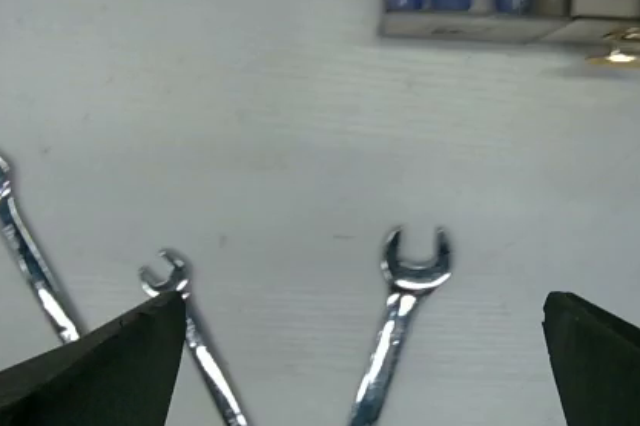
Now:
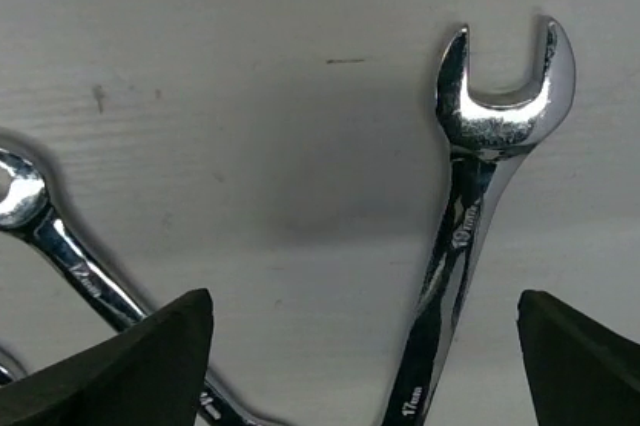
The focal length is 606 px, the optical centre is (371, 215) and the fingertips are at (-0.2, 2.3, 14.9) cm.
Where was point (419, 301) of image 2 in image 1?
[368, 371]
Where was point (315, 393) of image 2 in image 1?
out of view
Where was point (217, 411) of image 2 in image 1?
out of view
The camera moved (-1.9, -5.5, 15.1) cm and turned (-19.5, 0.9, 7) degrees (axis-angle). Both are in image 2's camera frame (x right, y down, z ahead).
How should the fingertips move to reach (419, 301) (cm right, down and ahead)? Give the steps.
Match in image 1: (368, 371)
Lens distortion: small
With the camera's turn undone = (368, 371) rotated by (19.5, -0.9, -7) degrees = (365, 162)
Parallax in y = 162 - 301 = -139 px
Pixels from centre = 162 - 215 = -53 px
Depth = (focal length × move down - pixels from centre × move ahead) / parallax = (606 × (-5.5) - (-53) × 15.1) / (-139) = (-3333 - (-800.3)) / (-139) = -2532.7 / (-139) = 18.2 cm
Right of the camera = (x - centre x) × depth / focal length = (419 - 371) × 18.2 / 606 = 1.4 cm
Down from the camera = (y - centre y) × depth / focal length = (301 - 215) × 18.2 / 606 = 2.6 cm
From the fingertips = (right, down, depth) - fingertips = (1.4, 2.6, 18.2) - (-0.2, 2.3, 14.9) = (1.6, 0.3, 3.3) cm
If I closed now, would that point be between the fingertips? no
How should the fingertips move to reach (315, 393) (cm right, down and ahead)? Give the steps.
Match in image 1: out of view, so can't triangulate
Estimated depth ≈ 20.3 cm
Right of the camera = (x - centre x) × depth / focal length = (315 - 371) × 20.3 / 606 = -1.9 cm
Down from the camera = (y - centre y) × depth / focal length = (393 - 215) × 20.3 / 606 = 6.0 cm
From the fingertips = (right, down, depth) - fingertips = (-1.9, 6.0, 20.3) - (-0.2, 2.3, 14.9) = (-1.7, 3.7, 5.4) cm
If I closed now, would that point be between the fingertips? no
